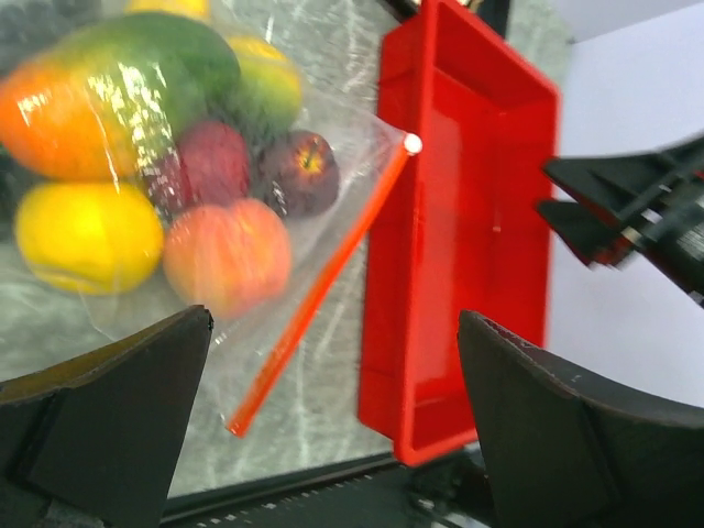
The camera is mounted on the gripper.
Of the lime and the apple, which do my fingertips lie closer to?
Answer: apple
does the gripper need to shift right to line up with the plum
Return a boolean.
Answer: false
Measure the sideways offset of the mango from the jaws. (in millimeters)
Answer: left by 100
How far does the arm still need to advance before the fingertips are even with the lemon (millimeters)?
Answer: 63
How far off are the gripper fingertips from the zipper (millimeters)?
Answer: 135
